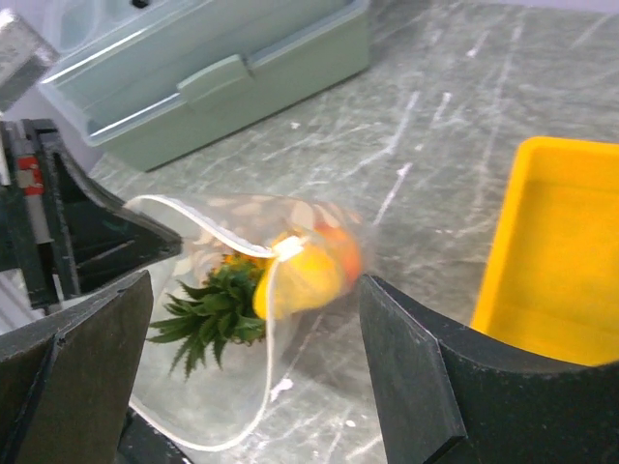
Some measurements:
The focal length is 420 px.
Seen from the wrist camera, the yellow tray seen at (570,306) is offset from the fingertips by 29 centimetres right.
